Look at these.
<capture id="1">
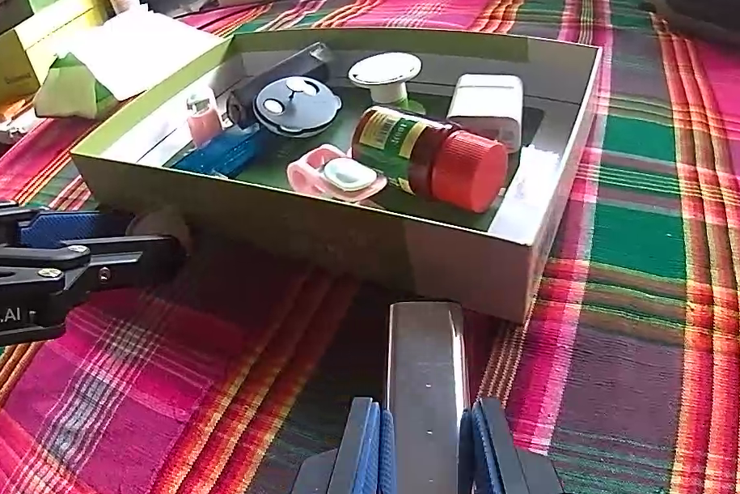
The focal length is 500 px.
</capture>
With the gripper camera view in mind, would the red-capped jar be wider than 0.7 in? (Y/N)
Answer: Y.
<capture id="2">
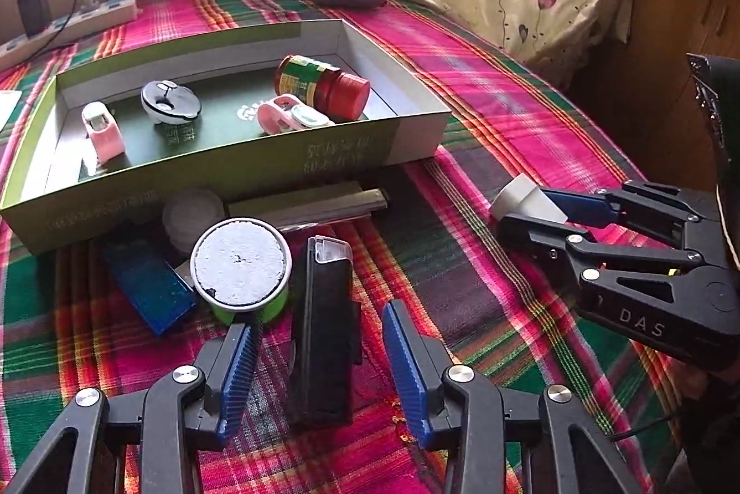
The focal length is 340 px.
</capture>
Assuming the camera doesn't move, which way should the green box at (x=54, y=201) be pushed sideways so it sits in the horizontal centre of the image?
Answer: Right.
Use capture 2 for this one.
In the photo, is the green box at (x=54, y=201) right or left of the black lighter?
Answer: Left.
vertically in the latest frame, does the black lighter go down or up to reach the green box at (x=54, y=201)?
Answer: Up.
